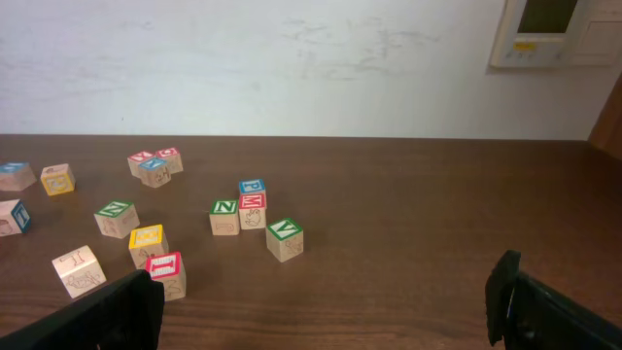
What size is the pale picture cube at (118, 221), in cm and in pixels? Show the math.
Real size ≈ 4.2 cm
Edge pixels: (110, 203), (126, 236)
Size in the image = √((126 − 110)² + (236 − 203)²) = 37 px
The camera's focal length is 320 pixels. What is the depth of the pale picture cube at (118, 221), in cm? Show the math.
Distance = focal length × real size / size in the image = 320 × 4.2 / 37 = 36.3 cm
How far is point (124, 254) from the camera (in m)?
0.343
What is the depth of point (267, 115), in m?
0.607
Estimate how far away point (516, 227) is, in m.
0.392
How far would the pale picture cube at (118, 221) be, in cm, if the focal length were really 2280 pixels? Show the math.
Distance = focal length × real size / size in the image = 2280 × 4.2 / 37 = 258.8 cm
